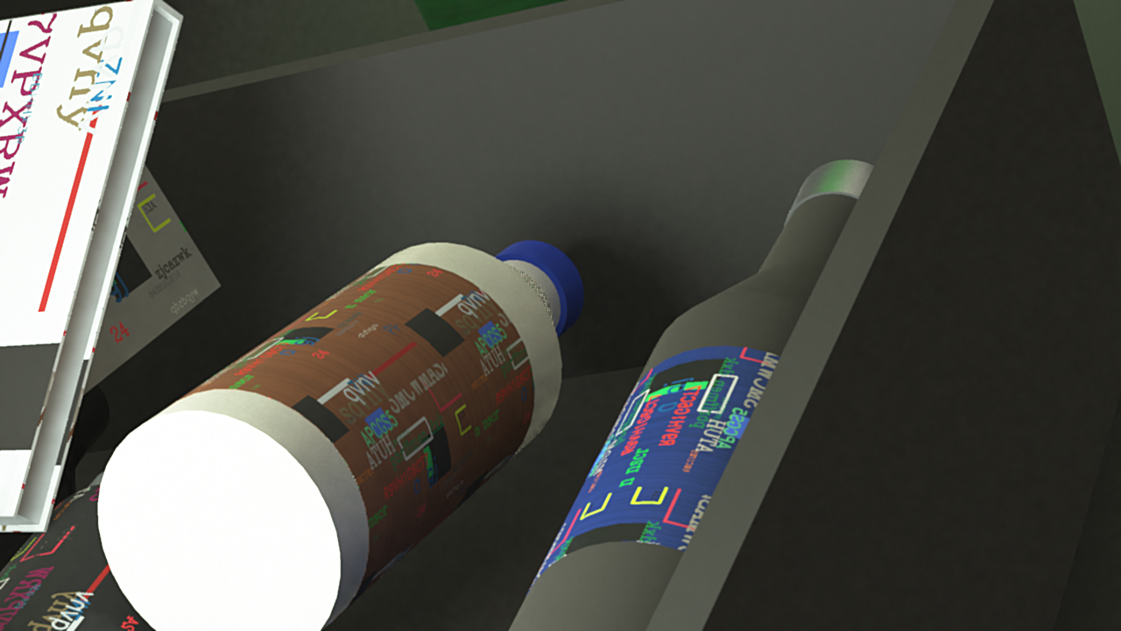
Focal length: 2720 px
What is the Euclidean distance between the bottle @ (338,440) and the surface at (1081,386), in mm? Reply in plain English.

I get 196mm.

Tell me the distance from the camera to the bottle @ (338,440). Report lengths in mm. Reply in plain English.

About 633mm from the camera.

What's the depth of the surface at (463,375) in this frame, in mm? Reply in plain English.

686mm from the camera.

